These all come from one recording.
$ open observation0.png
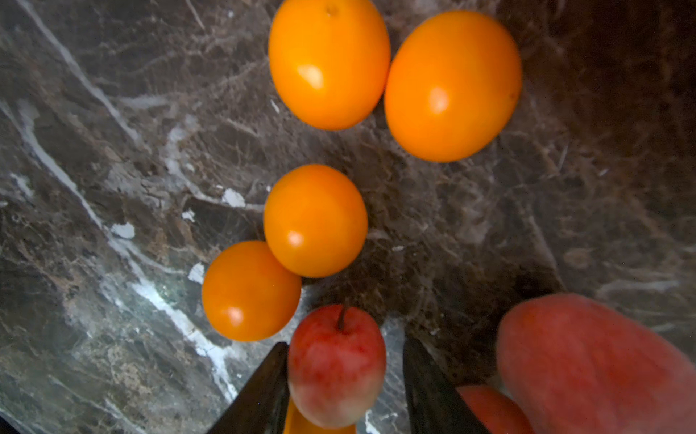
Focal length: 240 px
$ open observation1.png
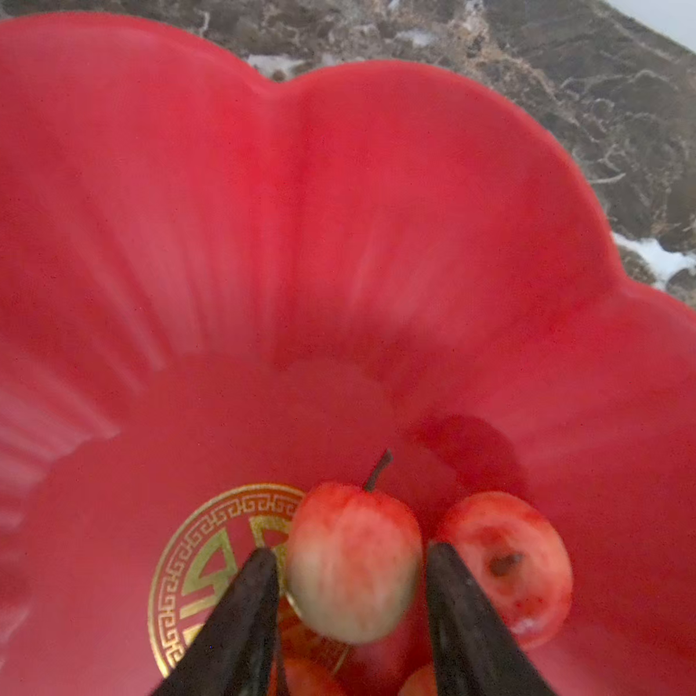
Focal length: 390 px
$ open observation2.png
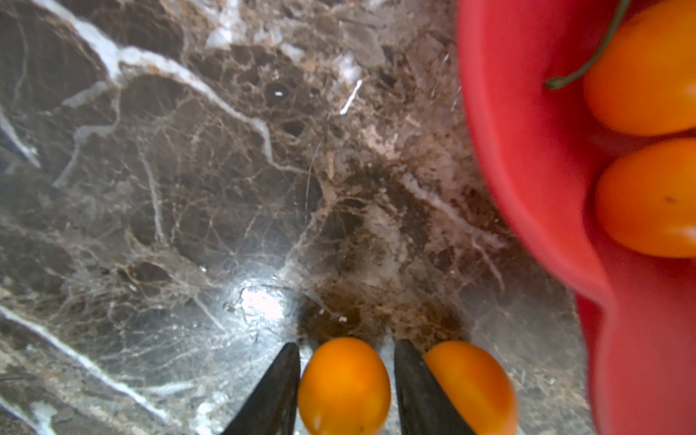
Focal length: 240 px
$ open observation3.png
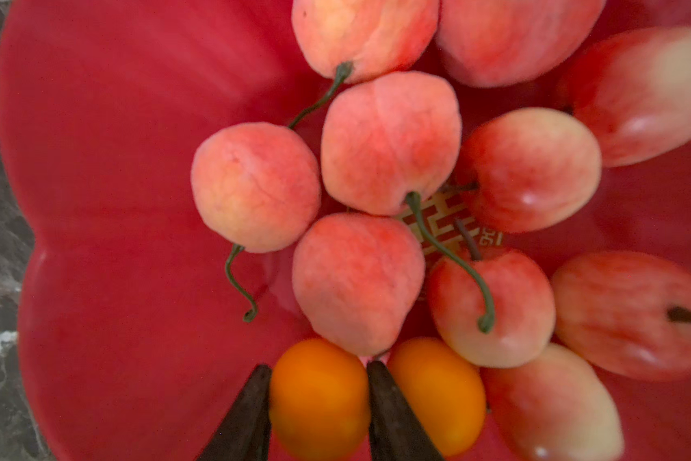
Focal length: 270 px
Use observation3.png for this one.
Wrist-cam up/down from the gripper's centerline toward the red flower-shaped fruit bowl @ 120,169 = up
